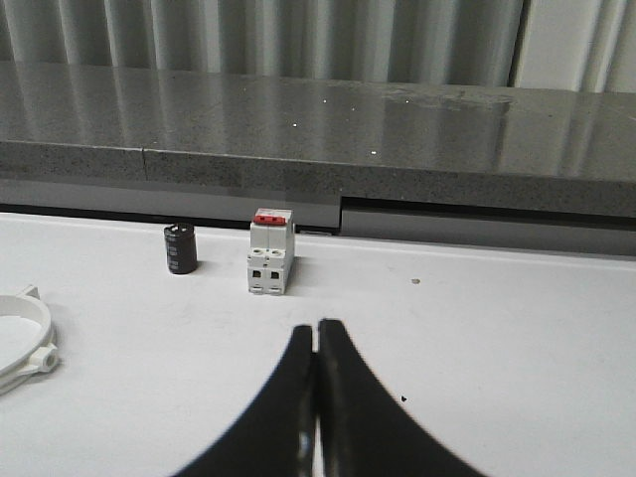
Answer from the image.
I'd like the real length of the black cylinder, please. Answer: Best guess, 52 mm.
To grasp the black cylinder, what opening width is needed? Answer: I'd estimate 29 mm.
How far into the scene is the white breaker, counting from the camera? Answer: That's 465 mm.
